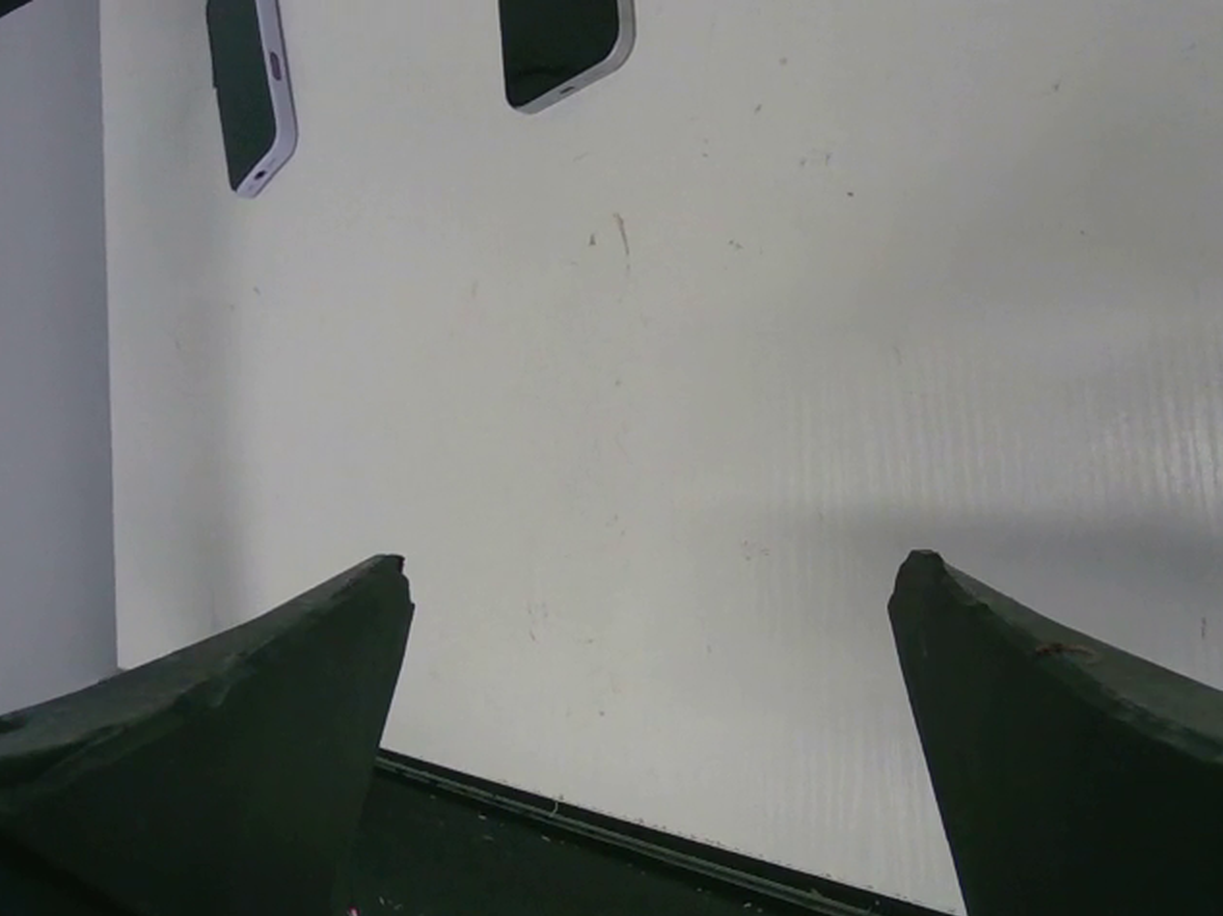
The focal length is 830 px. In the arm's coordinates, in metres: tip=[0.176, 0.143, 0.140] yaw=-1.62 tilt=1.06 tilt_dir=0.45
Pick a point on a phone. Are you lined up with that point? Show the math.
Phone: at (570, 37)
Where the gripper would land, going straight down: (939, 528)
Gap right in the picture ≈ -0.153 m
Gap up in the picture ≈ 0.195 m
Picture right, in the arm's axes = (cos(yaw), sin(yaw)) = (cos(-1.62), sin(-1.62)) = (-0.049, -0.999)
Picture up, in the arm's axes = (-sin(yaw), cos(yaw)) = (0.999, -0.049)
Move = gap right × picture right + gap up × picture up = -0.153 × (-0.049, -0.999) + 0.195 × (0.999, -0.049) = (0.202, 0.143) m
Target = tip + move = (0.176, 0.143) + (0.202, 0.143) = (0.378, 0.286) m
Distance to move = √(0.202² + 0.143²) = 0.247 m
Lined up (within 0.02 m)? 0.247 ≥ 0.02, so no
